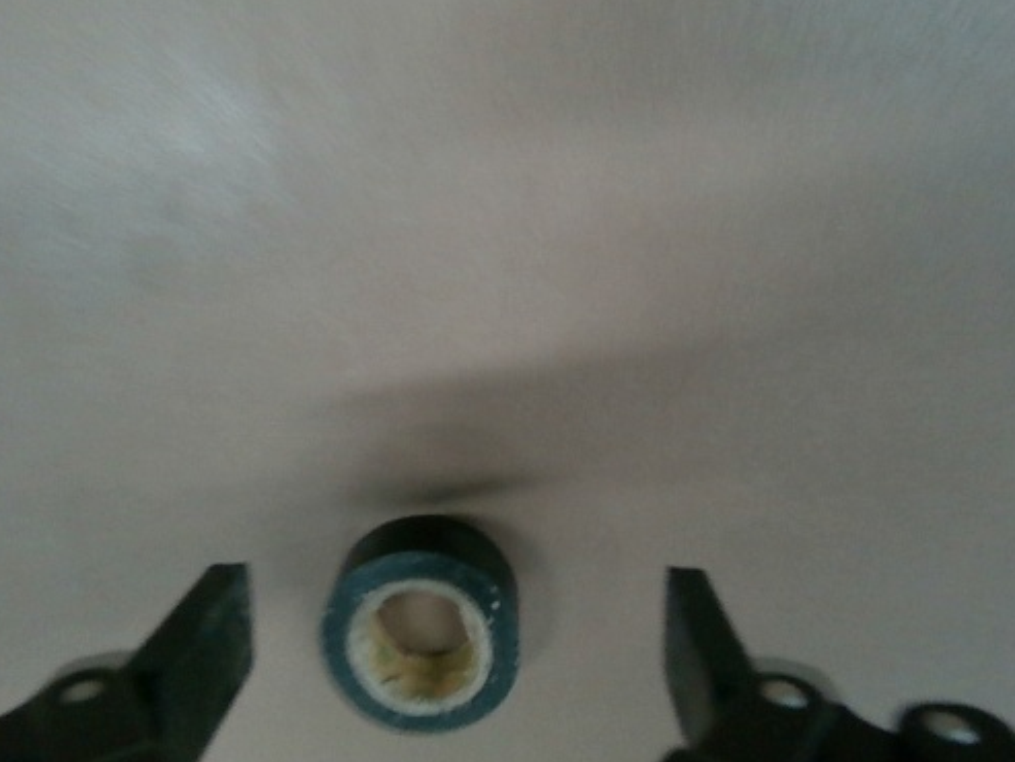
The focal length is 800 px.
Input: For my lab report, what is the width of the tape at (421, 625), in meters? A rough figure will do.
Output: Approx. 0.05 meters.
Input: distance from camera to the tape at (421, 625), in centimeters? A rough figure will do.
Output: Approx. 21 centimeters.
